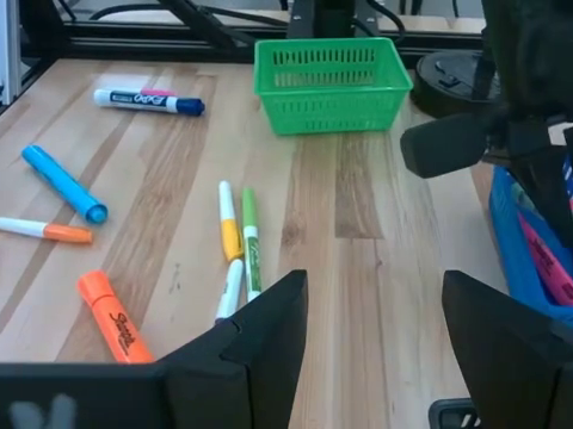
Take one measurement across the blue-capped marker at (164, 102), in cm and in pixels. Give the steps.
Real size ≈ 12.6 cm
Edge pixels: (93, 95), (205, 106)
Size in pixels = √((205 − 93)² + (106 − 95)²) = 113 px
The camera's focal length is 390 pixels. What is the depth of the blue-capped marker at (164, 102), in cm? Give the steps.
Depth = focal length × real size / size in pixels = 390 × 12.6 / 113 = 43.5 cm
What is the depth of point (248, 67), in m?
0.50
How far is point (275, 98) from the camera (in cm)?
36.3
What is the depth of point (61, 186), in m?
0.33
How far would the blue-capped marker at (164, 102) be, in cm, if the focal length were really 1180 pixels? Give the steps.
Depth = focal length × real size / size in pixels = 1180 × 12.6 / 113 = 131.6 cm
